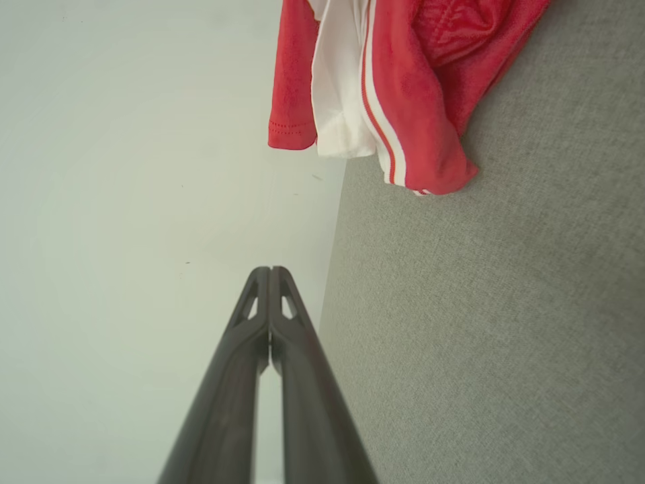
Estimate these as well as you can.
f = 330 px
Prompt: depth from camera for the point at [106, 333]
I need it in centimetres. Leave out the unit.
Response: 63

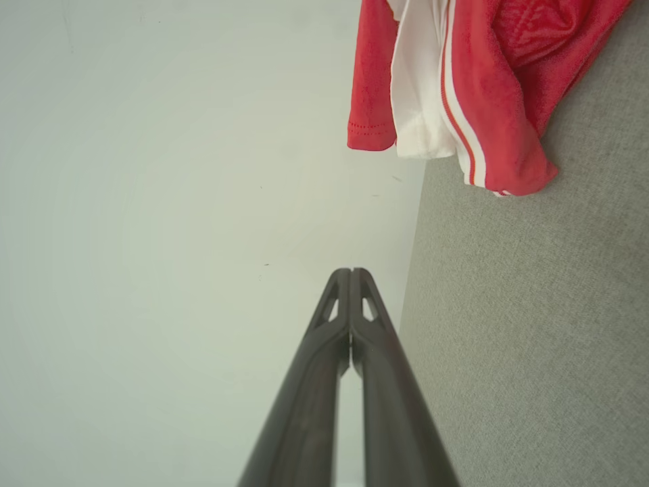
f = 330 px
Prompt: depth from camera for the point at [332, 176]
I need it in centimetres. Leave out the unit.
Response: 58

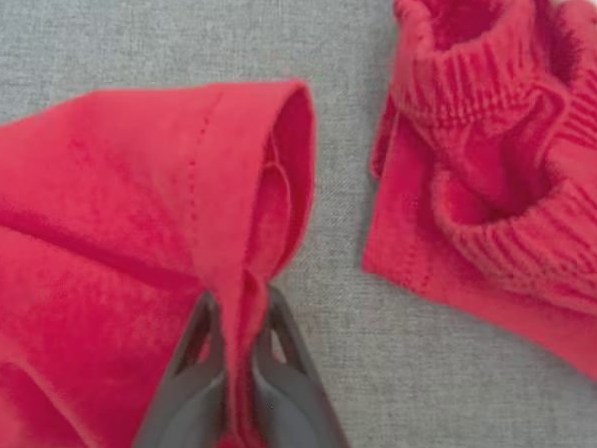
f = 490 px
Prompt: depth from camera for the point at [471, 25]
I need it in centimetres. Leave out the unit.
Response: 12

